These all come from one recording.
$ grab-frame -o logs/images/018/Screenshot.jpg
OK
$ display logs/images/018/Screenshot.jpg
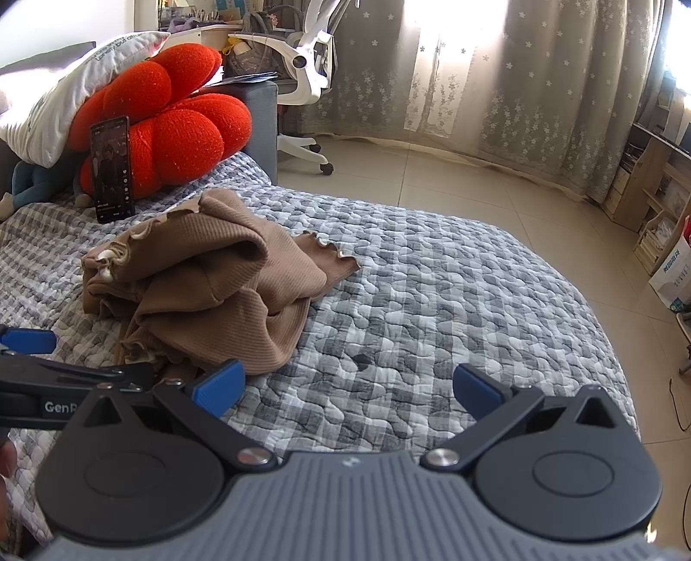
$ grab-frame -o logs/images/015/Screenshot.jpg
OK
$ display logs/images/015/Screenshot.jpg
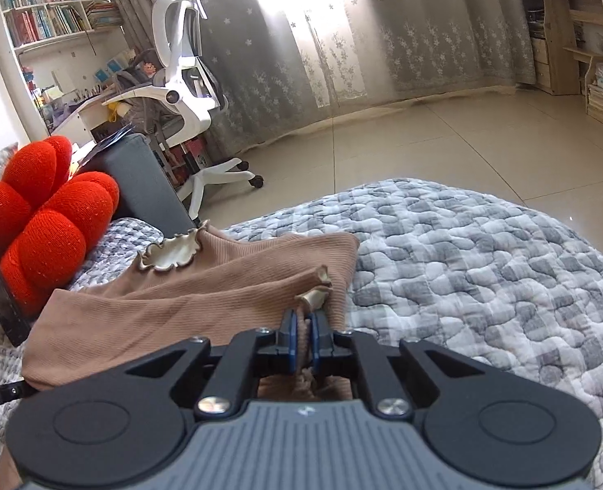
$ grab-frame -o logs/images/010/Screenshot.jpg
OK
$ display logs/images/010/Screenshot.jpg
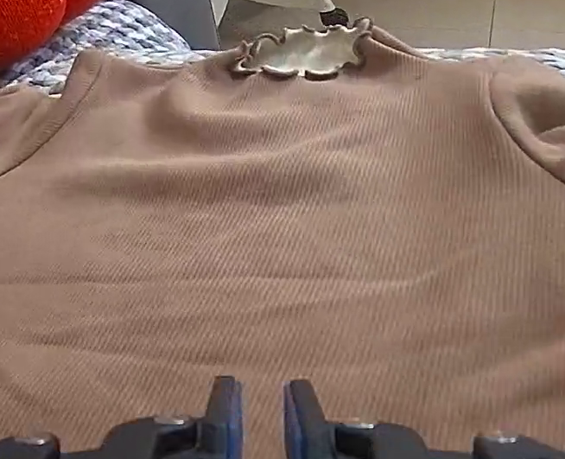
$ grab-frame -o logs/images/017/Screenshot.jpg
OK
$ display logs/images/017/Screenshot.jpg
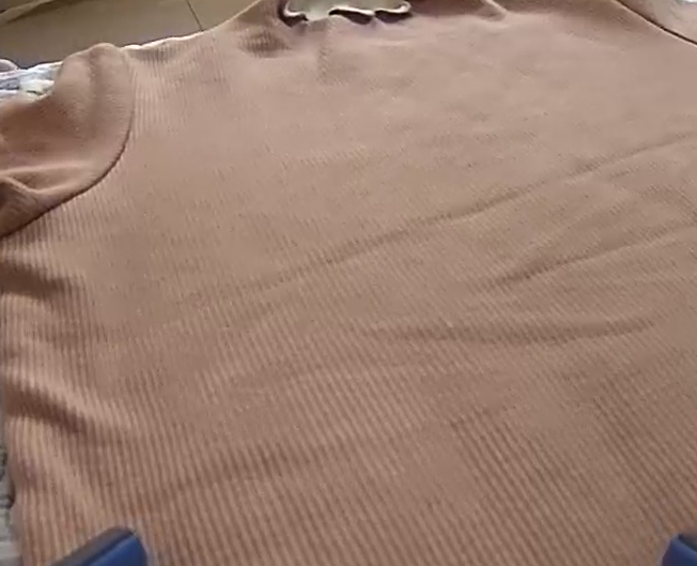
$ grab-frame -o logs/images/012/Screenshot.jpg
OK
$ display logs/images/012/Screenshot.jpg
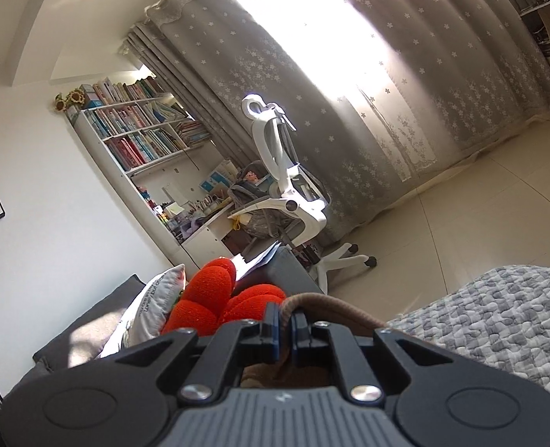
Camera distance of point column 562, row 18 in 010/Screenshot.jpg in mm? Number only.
1401
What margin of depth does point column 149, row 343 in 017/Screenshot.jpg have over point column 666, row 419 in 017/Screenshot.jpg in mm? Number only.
28
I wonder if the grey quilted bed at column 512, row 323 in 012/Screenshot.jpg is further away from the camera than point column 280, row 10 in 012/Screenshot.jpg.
no
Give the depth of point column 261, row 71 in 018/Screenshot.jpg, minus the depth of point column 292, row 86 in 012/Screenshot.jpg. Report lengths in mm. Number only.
-740
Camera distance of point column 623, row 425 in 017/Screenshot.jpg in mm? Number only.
175
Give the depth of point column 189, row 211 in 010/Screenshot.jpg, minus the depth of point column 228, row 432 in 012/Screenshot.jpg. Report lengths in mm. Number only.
246
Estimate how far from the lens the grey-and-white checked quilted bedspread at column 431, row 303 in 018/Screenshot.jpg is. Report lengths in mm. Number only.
310
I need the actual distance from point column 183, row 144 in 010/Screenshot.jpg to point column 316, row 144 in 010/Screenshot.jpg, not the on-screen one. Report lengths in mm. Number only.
74
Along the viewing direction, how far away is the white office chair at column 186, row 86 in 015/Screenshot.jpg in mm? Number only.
1022
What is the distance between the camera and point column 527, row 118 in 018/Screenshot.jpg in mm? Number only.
1534
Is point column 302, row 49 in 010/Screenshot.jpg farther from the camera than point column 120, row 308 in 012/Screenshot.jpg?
no
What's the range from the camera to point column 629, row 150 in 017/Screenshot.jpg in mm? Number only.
279
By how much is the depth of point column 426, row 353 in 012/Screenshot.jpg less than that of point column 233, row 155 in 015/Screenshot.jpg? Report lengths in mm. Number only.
1841
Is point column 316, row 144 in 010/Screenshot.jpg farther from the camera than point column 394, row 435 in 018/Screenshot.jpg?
yes
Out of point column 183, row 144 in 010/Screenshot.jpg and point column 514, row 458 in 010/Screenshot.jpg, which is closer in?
point column 514, row 458 in 010/Screenshot.jpg
